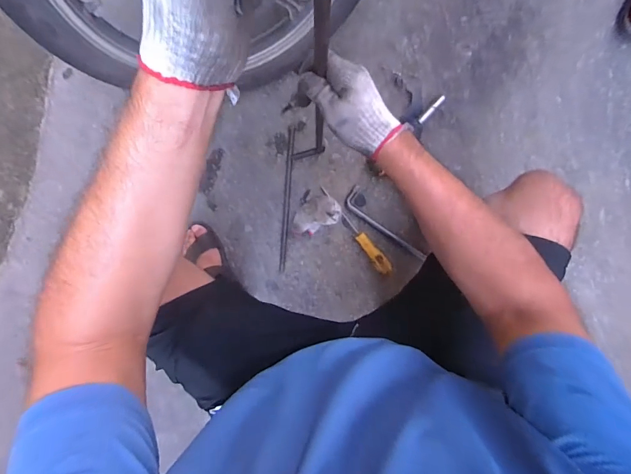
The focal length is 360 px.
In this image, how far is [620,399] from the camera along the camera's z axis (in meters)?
0.263

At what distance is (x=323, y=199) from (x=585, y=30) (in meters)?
0.658

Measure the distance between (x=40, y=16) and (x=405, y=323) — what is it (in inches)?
27.37

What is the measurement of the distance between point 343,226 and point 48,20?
0.625 metres

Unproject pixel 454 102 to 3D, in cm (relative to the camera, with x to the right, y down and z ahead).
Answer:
(30.7, -29.8, 80.1)

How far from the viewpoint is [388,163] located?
0.399 metres

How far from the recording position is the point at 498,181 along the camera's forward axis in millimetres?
824

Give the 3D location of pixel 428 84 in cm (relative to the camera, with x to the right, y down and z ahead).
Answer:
(25.1, -33.8, 80.2)

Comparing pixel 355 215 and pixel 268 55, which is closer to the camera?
pixel 268 55

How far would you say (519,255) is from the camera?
34.9 centimetres

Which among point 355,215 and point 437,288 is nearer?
point 437,288

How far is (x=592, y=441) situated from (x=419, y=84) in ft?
2.353

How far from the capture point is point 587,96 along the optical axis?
790 mm

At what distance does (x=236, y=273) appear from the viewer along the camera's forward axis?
898 millimetres

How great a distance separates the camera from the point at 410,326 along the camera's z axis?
23.33 inches

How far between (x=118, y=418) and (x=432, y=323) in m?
0.455

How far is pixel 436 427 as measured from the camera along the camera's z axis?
28.7 cm

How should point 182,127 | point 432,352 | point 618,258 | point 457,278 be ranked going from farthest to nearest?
point 618,258 → point 432,352 → point 457,278 → point 182,127

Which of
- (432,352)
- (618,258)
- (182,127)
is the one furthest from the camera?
(618,258)

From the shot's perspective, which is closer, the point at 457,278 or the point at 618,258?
the point at 457,278

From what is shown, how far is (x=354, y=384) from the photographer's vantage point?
36.2 centimetres

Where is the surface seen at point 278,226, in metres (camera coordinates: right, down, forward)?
(-0.088, -0.025, 0.871)

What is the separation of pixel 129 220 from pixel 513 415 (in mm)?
332
